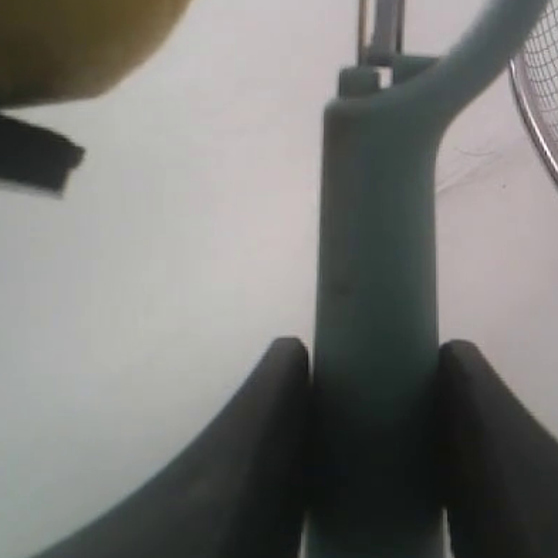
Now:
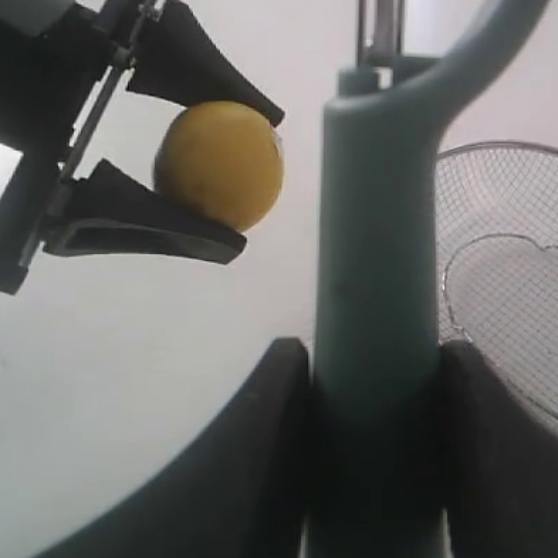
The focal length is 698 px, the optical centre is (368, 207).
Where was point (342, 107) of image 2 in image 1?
moved
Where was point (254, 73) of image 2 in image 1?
out of view
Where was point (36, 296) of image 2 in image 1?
out of view
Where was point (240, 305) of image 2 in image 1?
[276, 161]
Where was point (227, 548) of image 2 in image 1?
on the gripper
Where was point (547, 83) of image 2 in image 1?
out of view
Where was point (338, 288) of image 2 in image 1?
moved
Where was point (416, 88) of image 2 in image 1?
moved
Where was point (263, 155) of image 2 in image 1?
out of view
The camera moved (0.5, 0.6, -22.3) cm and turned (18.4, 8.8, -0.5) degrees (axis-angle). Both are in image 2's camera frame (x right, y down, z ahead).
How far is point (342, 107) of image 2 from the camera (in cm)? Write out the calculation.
In image 1: it moved, so can't triangulate
Depth by eye ≈ 10.8 cm
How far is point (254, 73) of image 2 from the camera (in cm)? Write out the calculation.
In image 1: out of view, so can't triangulate
Depth by eye ≈ 72.8 cm
